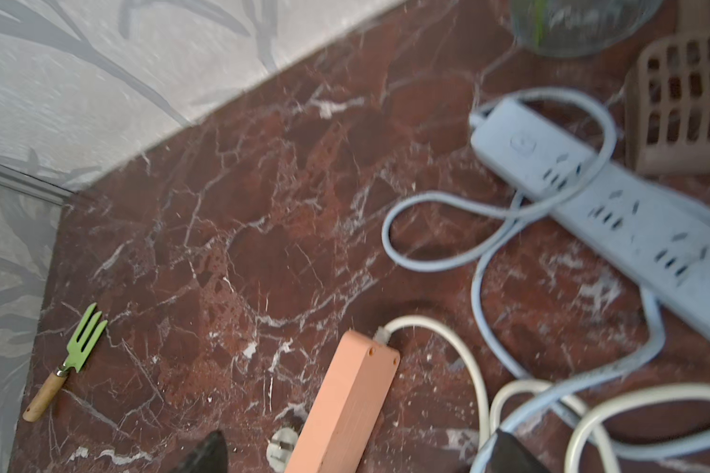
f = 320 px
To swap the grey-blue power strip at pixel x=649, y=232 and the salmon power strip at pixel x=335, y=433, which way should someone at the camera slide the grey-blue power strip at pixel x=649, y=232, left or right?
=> Left
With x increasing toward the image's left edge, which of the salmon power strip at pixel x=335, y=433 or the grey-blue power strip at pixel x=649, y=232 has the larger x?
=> The salmon power strip
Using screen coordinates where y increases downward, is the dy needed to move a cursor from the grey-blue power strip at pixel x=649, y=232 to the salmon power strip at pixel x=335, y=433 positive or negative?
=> Positive
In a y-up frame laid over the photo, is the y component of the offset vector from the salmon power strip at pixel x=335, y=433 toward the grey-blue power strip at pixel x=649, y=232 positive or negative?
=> Positive
